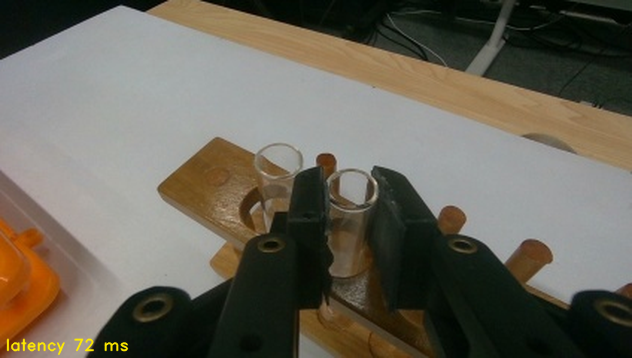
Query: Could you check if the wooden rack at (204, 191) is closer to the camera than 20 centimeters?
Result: yep
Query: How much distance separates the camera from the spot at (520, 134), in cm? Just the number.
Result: 28.1
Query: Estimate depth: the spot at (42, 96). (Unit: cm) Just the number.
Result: 32.5
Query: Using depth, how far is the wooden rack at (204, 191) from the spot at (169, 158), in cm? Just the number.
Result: 15.4
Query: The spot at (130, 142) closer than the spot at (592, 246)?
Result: nope
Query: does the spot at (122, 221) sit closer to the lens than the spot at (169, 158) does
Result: yep
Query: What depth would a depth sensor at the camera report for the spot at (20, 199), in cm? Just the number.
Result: 24.0
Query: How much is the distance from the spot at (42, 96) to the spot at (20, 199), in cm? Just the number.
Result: 14.1
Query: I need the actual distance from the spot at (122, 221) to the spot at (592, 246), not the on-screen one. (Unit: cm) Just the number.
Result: 30.0
